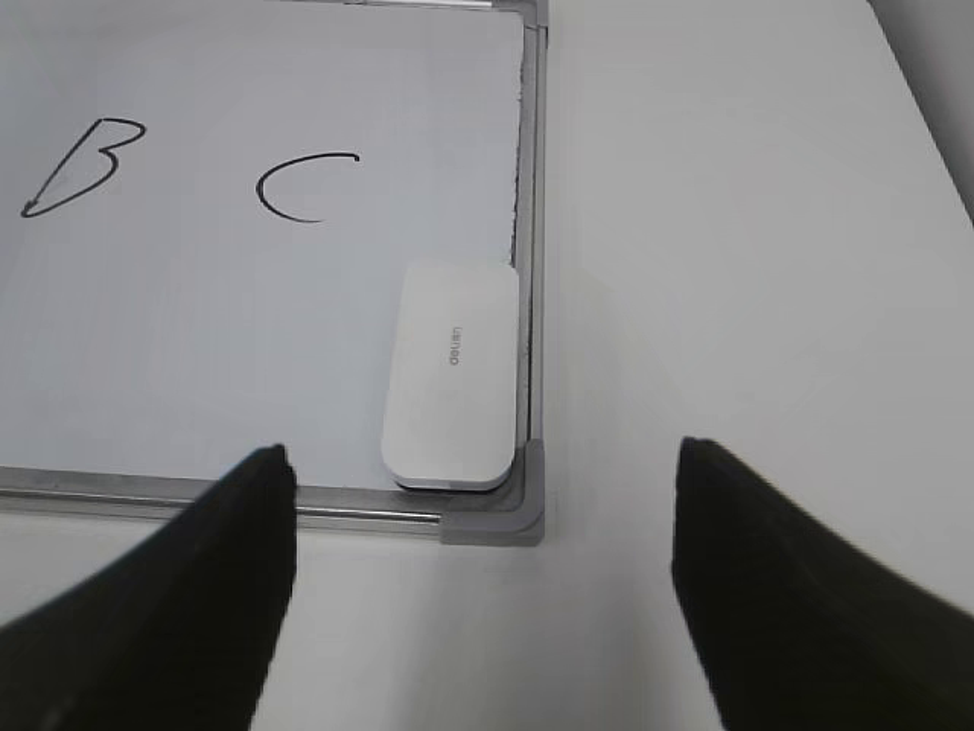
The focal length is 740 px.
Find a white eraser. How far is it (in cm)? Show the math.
Pixel: (451, 404)
Opposite edges: (391, 375), (516, 378)
Size in pixels = √((516 − 391)² + (378 − 375)²) = 125 px
Physical size ≈ 5.9 cm
Depth = focal length × physical size / size in pixels = 740 × 5.9 / 125 = 34.9 cm
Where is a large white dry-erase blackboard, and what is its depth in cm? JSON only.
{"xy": [232, 171], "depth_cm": 47.9}
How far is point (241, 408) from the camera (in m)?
0.373
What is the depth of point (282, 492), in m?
0.110
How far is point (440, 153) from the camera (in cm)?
49.2
